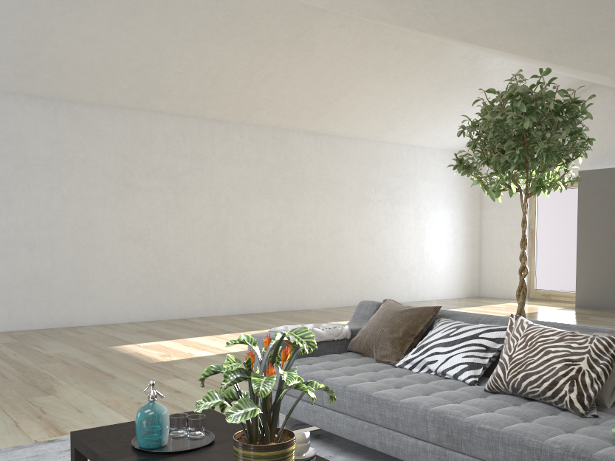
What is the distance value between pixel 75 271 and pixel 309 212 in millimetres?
3666

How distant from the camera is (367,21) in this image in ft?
26.1

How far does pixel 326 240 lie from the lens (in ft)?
34.4

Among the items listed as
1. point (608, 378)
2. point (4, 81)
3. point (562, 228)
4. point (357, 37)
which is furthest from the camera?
point (562, 228)

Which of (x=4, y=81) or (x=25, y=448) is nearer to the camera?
(x=25, y=448)

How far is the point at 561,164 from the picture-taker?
3.61 meters

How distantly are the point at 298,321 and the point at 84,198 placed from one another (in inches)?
123

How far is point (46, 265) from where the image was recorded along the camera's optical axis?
8017 mm

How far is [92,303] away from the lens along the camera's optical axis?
8.33 metres

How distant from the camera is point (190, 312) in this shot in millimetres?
9098

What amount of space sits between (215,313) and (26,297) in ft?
8.27

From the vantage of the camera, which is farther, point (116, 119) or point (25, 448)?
point (116, 119)

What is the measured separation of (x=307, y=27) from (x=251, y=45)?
69 cm

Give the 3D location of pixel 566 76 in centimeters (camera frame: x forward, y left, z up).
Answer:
(1037, -408, 242)

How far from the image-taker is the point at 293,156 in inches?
399

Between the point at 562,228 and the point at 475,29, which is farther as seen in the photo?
the point at 562,228

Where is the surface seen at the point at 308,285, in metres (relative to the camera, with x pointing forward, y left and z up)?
(10.28, -0.02, -0.87)

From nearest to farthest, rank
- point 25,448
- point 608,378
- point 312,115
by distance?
point 608,378 → point 25,448 → point 312,115

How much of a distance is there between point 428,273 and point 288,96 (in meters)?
4.48

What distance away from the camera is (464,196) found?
1241 centimetres

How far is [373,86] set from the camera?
9.43 metres

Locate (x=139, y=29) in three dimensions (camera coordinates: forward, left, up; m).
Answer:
(7.25, 1.79, 2.15)

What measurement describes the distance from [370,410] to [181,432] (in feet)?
2.80
